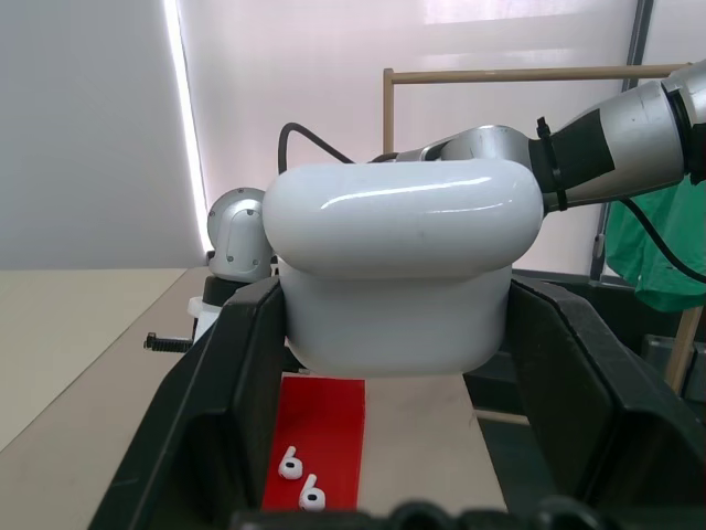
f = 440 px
> Tell me if the surface at (x=432, y=350) is nearer to the camera than 20 centimetres. (Y/N)
Y
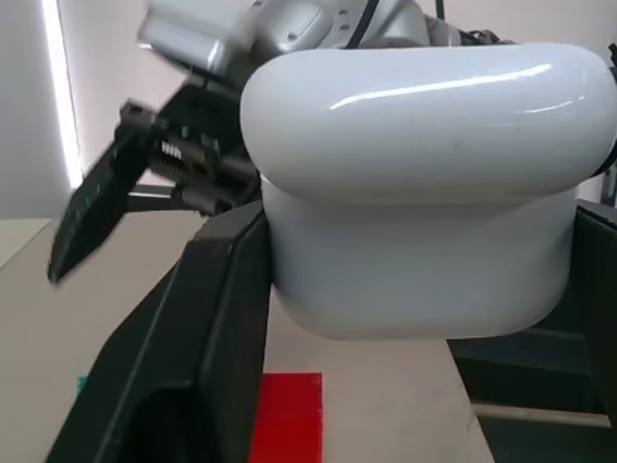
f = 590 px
> Tell me if the surface at (x=377, y=256) is nearer to the camera than 5 centimetres. (Y/N)
N
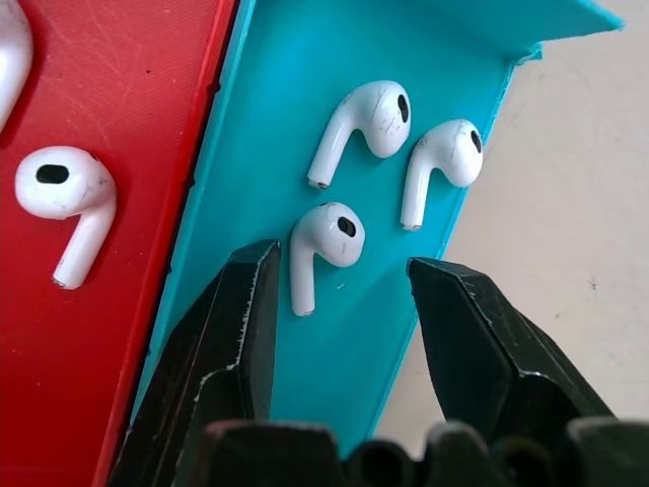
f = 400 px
> Tell me if the single earbud at (x=321, y=245) is nearer to the camera than 5.3 centimetres. (Y/N)
N
